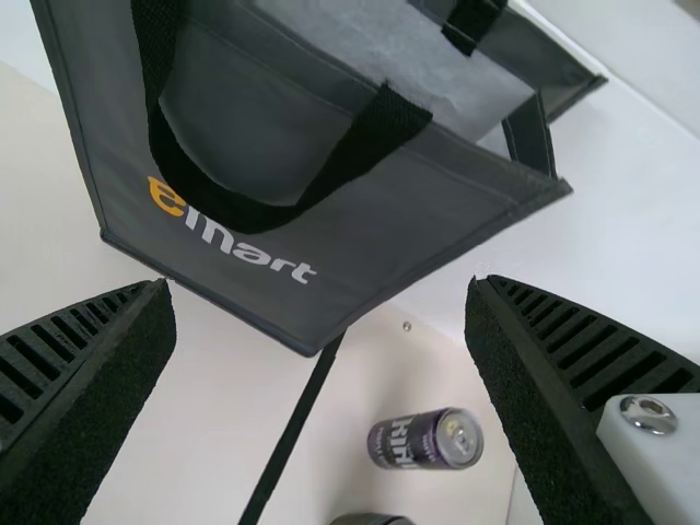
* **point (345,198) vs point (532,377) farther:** point (345,198)
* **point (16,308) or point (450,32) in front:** point (450,32)
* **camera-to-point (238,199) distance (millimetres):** 282
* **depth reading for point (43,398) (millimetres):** 69
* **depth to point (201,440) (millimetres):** 457
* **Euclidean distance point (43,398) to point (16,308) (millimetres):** 472
